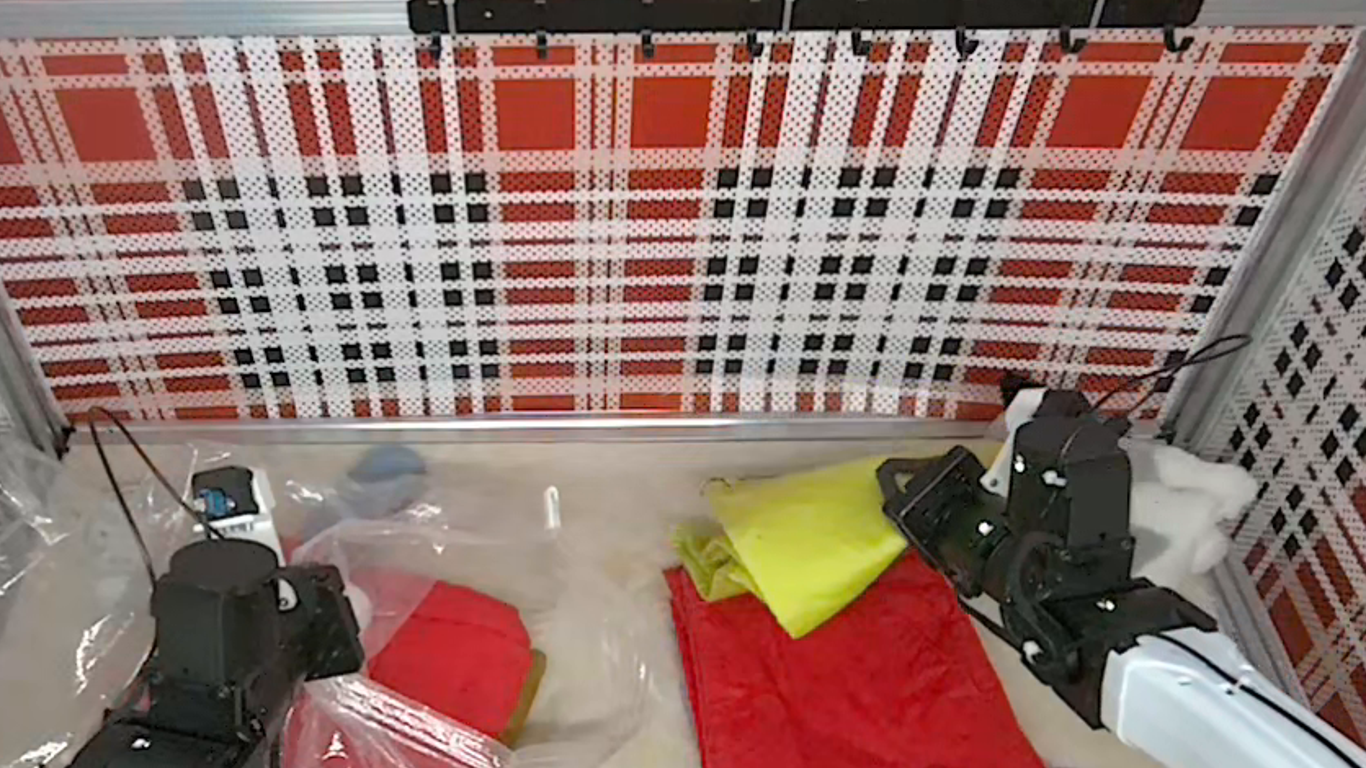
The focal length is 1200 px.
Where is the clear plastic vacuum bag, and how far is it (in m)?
(504, 683), 0.972 m
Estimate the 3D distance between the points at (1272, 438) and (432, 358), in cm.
82.3
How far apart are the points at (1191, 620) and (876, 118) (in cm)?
56.4
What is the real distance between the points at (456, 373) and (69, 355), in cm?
38.8
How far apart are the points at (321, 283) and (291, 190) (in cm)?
10.7
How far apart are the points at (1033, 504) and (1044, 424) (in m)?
0.054
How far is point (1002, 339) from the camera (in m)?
1.228
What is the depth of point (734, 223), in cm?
111.4
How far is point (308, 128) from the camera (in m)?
1.023
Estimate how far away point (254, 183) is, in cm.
106.5
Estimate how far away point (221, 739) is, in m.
0.619
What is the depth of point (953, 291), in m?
1.179
